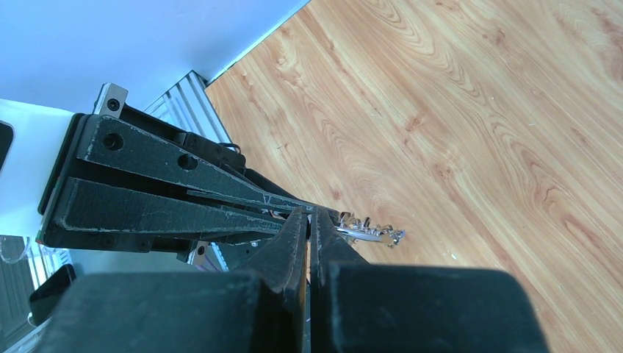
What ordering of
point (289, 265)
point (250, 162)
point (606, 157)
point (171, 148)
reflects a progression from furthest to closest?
1. point (250, 162)
2. point (606, 157)
3. point (171, 148)
4. point (289, 265)

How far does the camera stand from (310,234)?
0.359 ft

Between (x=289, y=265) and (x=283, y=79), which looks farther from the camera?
(x=283, y=79)

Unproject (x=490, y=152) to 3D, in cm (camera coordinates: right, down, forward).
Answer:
(26.7, -3.2, 45.9)

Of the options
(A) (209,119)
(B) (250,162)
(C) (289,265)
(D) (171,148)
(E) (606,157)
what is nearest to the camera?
(C) (289,265)

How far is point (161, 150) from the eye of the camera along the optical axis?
5.73 inches

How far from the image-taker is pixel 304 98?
0.58 m

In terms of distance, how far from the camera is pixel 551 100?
44.4cm

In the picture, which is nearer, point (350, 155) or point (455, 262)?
point (455, 262)

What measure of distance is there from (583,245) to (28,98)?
0.89 metres

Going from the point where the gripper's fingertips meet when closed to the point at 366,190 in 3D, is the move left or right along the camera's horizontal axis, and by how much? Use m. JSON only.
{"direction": "right", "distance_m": 0.101}

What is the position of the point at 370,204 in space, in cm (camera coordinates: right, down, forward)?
(10.0, 4.7, 50.6)

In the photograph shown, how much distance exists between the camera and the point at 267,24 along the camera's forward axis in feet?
2.15

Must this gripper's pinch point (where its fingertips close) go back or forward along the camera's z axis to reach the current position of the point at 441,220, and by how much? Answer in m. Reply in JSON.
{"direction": "forward", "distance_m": 0.317}

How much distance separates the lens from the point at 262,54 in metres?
0.62

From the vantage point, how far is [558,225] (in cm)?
41.7

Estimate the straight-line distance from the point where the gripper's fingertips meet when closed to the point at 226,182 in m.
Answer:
0.04

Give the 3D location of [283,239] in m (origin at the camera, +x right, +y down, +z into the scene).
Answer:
(-0.008, 0.020, 0.100)

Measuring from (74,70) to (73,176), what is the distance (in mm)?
545

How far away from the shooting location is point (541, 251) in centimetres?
41.9

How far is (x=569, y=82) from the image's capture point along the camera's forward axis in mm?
440

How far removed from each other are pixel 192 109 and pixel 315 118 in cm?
27.3

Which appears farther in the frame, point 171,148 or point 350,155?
point 350,155

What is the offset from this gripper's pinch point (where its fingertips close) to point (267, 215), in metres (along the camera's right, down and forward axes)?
(-0.015, 0.003, 0.012)

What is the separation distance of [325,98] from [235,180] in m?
0.43

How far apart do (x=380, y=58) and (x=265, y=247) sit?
0.52m

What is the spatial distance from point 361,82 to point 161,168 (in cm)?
45.7
